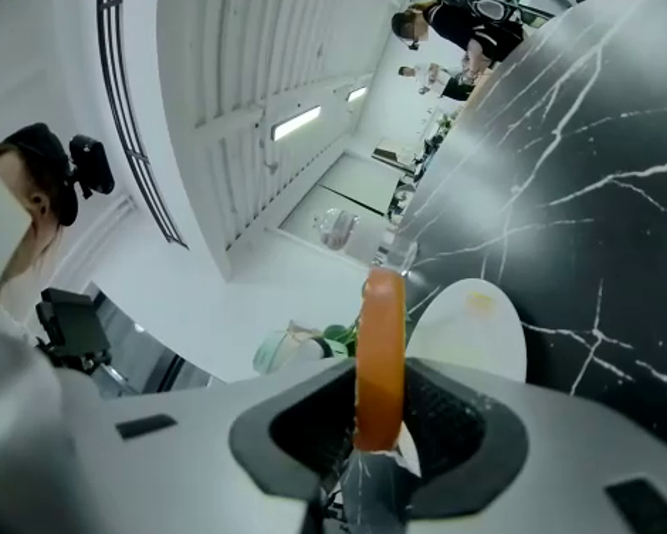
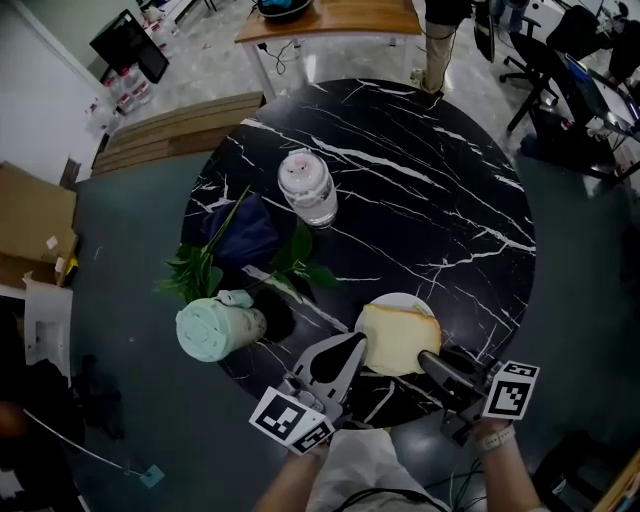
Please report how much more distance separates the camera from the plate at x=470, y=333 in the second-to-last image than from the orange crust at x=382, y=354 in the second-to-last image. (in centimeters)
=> 4.0 centimetres
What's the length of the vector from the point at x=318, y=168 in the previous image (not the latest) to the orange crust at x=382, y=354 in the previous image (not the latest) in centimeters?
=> 490.7 centimetres
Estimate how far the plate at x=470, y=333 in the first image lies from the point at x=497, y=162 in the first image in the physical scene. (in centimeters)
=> 18.9 centimetres
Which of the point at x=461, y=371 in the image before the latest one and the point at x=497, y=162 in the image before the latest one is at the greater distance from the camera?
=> The point at x=497, y=162 in the image before the latest one
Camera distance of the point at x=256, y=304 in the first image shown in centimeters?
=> 300.5 centimetres
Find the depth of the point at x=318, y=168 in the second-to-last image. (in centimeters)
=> 446.9 centimetres
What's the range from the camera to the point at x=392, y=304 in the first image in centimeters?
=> 10.2 centimetres
